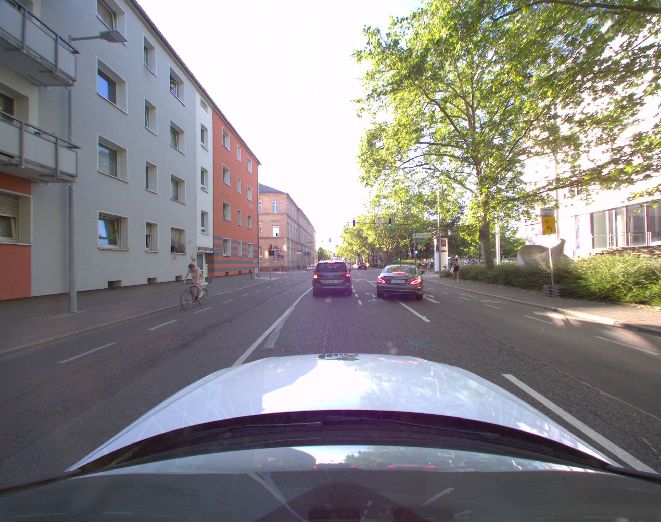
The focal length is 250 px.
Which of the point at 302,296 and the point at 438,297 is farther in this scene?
the point at 302,296

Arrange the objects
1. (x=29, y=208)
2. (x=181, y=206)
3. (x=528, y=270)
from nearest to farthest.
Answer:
(x=29, y=208)
(x=528, y=270)
(x=181, y=206)

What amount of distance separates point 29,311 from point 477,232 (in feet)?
65.7

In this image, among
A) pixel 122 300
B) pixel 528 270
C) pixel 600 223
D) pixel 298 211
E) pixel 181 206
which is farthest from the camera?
pixel 298 211

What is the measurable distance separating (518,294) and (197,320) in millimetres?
12290

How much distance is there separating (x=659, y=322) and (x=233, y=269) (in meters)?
21.2

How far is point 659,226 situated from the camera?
19887 millimetres

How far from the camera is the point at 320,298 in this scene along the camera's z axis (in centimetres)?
1031

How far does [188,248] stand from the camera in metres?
14.1

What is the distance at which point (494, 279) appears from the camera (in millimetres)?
14142

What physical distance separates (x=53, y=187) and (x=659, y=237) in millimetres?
36636

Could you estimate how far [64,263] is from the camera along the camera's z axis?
7705mm

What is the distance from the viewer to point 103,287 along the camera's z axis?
8938 millimetres

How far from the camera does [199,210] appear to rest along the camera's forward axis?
50.7 feet

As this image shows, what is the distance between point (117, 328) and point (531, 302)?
12931 millimetres

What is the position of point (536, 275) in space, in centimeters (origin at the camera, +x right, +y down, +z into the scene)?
(898, 71, 1101)

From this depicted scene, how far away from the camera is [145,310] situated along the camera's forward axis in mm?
8482

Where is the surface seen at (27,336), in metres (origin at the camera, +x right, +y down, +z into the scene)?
(-6.91, 1.70, 5.56)

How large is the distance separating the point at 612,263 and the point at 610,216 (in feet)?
63.0

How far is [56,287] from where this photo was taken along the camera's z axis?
294 inches

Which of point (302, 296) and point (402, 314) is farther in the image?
point (302, 296)

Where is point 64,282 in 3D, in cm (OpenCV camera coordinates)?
(-842, 71, 770)

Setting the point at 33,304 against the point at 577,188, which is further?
the point at 577,188
